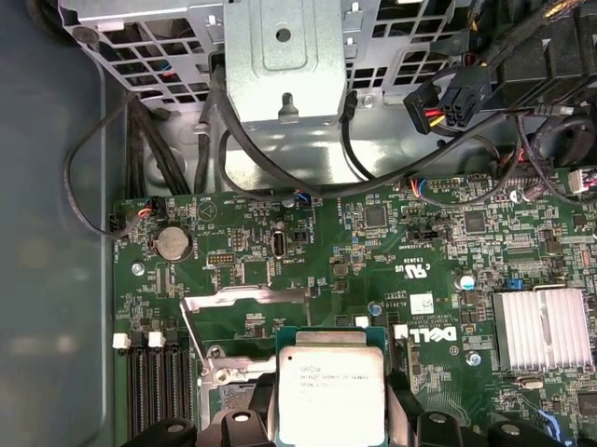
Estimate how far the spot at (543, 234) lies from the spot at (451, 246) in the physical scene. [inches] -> 2.1 in
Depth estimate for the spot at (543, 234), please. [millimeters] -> 215 mm
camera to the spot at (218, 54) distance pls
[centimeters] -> 17.3 cm
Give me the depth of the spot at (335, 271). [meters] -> 0.219 m
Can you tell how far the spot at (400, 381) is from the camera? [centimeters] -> 14.5 cm
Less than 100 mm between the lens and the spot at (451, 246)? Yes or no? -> no
